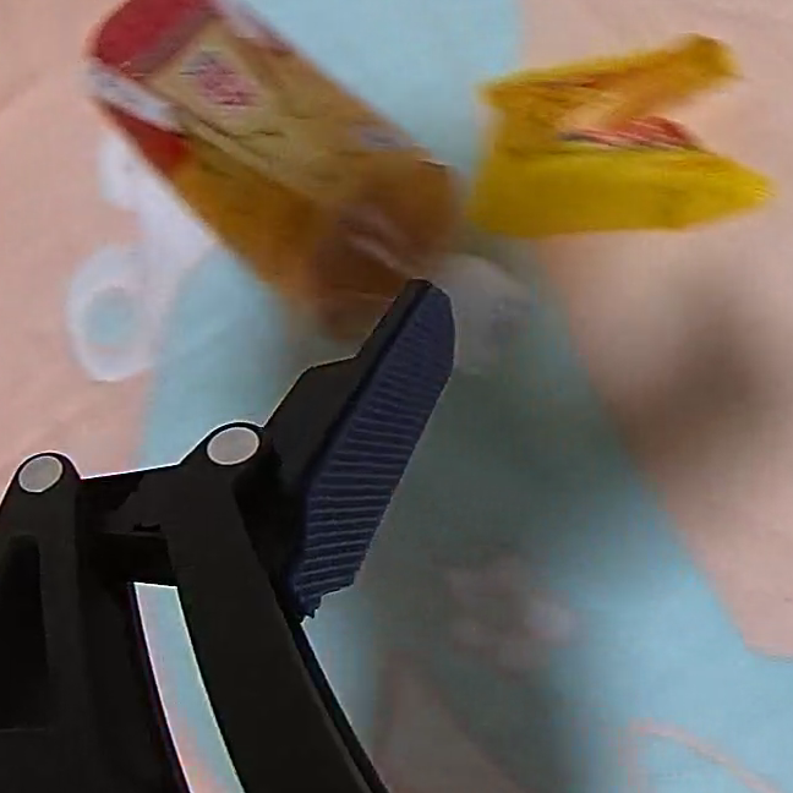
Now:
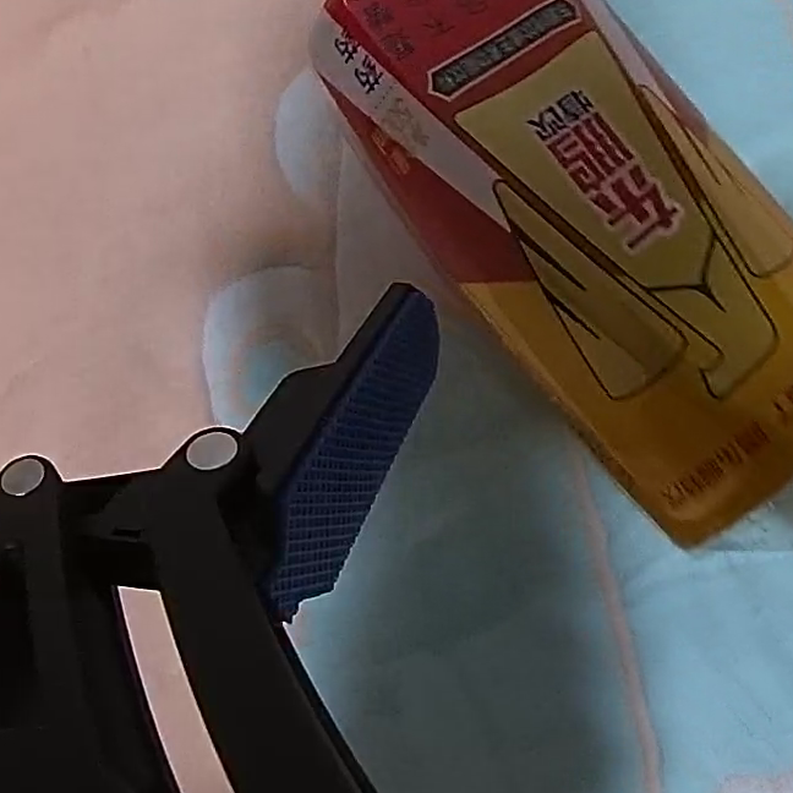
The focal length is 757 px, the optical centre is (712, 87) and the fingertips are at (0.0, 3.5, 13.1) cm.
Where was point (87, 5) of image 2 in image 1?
out of view
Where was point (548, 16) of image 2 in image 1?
[197, 16]
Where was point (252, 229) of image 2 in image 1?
[89, 231]
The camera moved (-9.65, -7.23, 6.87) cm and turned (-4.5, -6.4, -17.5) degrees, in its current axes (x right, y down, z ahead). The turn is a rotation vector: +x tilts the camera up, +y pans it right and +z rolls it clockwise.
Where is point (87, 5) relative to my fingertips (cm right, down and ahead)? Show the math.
Match in image 1: out of view, so can't triangulate
Estimated depth ~ 18.1 cm
Right of the camera ~ -20.2 cm
Down from the camera ~ -2.6 cm
Offset = (right, down, depth) - fingertips = (-20.2, -2.6, 18.1) - (0.0, 3.5, 13.1) = (-20.2, -6.1, 5.0) cm
Between the fingers? no
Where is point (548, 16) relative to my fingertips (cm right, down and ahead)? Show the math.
Match in image 1: (197, 16)
Lens distortion: too large to triangulate
Estimated depth ~ 15.3 cm
Right of the camera = (x - centre x) * depth / focal length = (548 - 712) * 15.3 / 757 = -3.3 cm
Down from the camera = (y - centre y) * depth / focal length = (16 - 87) * 15.3 / 757 = -1.4 cm
Offset = (right, down, depth) - fingertips = (-3.3, -1.4, 15.3) - (0.0, 3.5, 13.1) = (-3.3, -4.9, 2.2) cm
Between the fingers? no
